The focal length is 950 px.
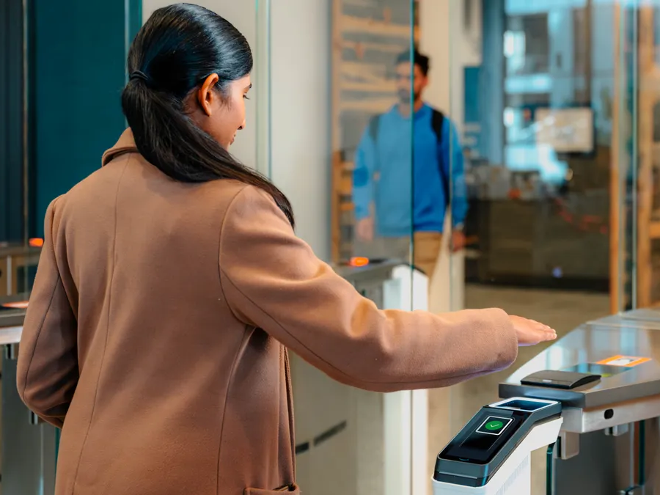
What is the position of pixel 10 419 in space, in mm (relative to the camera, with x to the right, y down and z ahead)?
(-841, 454, 2529)

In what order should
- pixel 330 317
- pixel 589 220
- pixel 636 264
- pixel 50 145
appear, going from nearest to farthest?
pixel 330 317 → pixel 636 264 → pixel 50 145 → pixel 589 220

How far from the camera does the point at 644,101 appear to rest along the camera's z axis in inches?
96.4

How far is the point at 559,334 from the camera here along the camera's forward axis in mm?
4029

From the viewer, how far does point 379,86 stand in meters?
2.88

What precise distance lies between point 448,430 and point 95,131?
1.62 meters

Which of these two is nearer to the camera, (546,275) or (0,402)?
(0,402)

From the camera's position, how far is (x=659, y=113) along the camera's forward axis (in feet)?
8.23

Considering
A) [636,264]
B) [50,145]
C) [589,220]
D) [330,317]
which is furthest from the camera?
[589,220]

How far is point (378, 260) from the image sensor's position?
2904 millimetres

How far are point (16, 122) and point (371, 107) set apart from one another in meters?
1.31

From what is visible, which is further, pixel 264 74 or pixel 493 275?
pixel 493 275

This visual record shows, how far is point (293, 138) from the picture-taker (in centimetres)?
282

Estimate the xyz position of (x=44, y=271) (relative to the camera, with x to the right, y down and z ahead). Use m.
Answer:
(-0.36, 0.03, 1.22)

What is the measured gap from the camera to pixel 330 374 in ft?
3.61

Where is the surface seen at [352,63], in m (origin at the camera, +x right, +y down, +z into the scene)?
(0.07, -0.55, 2.84)

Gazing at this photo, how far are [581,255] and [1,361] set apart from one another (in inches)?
99.3

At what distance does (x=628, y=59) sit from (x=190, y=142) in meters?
1.63

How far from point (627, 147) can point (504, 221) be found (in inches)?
73.5

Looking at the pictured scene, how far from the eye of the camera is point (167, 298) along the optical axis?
1097mm

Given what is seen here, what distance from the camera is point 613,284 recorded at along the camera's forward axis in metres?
4.17

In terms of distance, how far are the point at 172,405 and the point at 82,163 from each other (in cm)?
225

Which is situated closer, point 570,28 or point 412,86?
point 412,86
